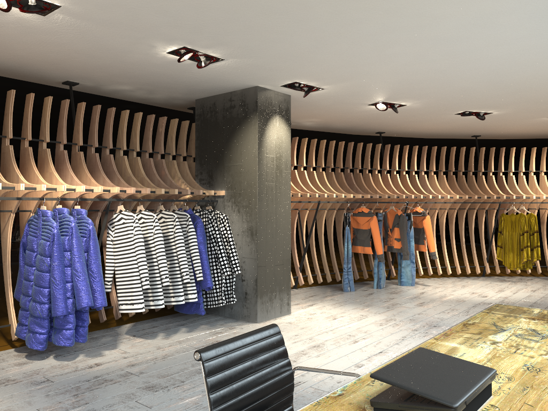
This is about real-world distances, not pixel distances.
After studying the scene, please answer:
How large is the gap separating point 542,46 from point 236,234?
12.1ft

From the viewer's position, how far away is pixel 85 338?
4.35m

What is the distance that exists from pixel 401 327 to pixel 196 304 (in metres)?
2.34

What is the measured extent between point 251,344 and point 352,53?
3.30 m

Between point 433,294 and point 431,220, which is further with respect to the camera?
point 431,220

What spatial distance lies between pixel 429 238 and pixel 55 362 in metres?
5.98

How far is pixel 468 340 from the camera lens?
7.09ft

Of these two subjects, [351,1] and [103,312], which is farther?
[103,312]

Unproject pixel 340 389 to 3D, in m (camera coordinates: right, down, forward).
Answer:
(0.22, 0.64, 1.58)

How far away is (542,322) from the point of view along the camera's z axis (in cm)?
248

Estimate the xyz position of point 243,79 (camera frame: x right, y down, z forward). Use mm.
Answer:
(-338, -1316, 5298)

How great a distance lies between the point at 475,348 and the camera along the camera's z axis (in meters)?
2.04

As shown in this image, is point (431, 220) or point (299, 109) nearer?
point (299, 109)

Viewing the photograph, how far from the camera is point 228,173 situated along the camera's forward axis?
19.3ft

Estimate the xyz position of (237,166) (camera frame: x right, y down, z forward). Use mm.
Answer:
(-439, -372, 5760)

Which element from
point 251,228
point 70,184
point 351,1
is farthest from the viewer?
point 251,228

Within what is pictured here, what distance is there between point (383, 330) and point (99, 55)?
405 centimetres

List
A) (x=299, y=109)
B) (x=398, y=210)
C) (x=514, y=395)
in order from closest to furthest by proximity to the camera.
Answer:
1. (x=514, y=395)
2. (x=299, y=109)
3. (x=398, y=210)

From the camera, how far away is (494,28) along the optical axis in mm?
3771

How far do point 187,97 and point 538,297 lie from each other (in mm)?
5886

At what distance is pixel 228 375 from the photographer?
1689mm

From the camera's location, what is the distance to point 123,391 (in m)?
3.49

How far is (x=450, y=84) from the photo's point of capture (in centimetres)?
550
